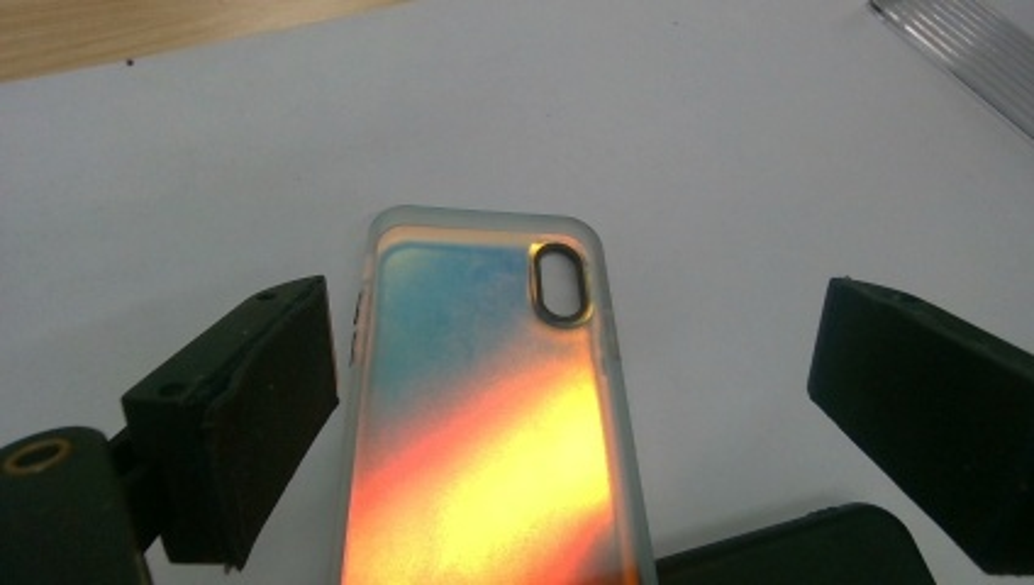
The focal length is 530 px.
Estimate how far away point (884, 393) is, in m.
0.08
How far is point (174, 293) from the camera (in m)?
0.15
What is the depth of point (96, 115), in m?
0.17
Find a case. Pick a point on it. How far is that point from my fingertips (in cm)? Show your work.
Where the fingertips would meet: pixel (564, 302), depth: about 11.2 cm
Case: pixel (488, 427), depth: about 15.0 cm
Forward = object depth - fingertip depth = 15.0 - 11.2 = 3.8 cm
Right of the fingertips: about -1.8 cm
Down from the fingertips: about 3.6 cm
Total distance = sqrt(forward^2 + right^2 + down^2) = sqrt(3.8^2 + (-1.8)^2 + 3.6^2) = 5.5 cm
